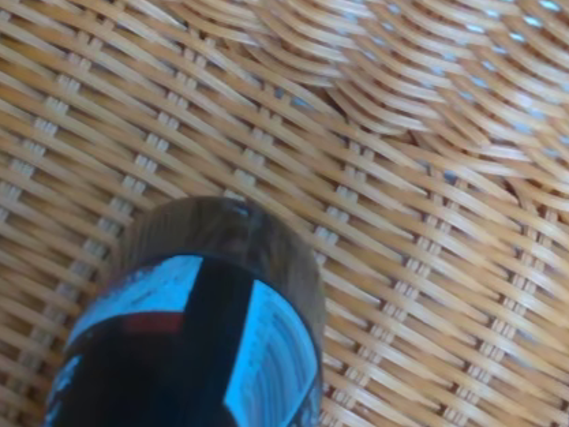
What's the z-distance of the point at (259, 142) from the camera?

Approximately 191 millimetres.

the point at (565, 51) vs the basket floor near (370, 218), which is further away

The basket floor near (370, 218) is deeper.

Looking at this photo, what's the depth of the point at (505, 396)?

Approximately 192 millimetres.

